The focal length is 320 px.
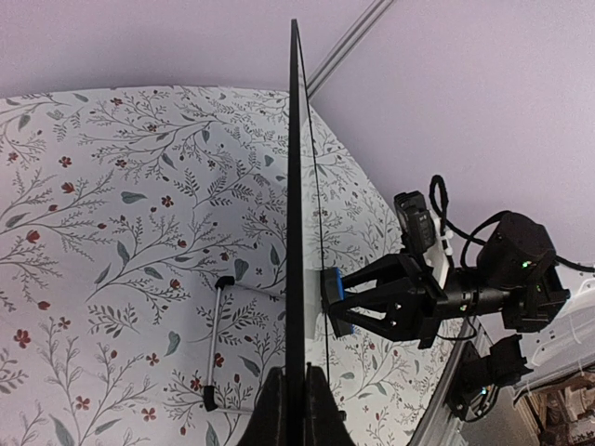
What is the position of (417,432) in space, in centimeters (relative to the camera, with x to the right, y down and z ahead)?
(19.1, 33.1, 38.8)

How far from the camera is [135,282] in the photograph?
29.7cm

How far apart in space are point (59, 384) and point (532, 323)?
48.4cm

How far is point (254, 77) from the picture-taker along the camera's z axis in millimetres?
660

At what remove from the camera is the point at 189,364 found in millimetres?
283

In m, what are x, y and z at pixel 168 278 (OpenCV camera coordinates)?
(-0.137, 0.065, 0.323)

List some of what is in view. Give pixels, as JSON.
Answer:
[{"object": "thin wire stand", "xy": [215, 328]}]

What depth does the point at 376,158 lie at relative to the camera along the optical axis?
2.496 feet

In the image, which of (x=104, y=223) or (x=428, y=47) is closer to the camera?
(x=104, y=223)

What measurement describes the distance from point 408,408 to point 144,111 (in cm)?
61.1

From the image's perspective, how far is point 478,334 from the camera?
0.658m

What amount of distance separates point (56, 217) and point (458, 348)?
0.722m

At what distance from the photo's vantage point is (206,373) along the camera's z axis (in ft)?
0.947

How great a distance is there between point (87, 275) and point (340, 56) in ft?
2.411

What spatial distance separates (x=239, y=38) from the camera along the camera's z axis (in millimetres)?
523

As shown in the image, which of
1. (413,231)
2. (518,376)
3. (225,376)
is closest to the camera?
(413,231)

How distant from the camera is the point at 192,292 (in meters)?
0.331

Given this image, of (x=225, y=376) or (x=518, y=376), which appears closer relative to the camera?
(x=225, y=376)
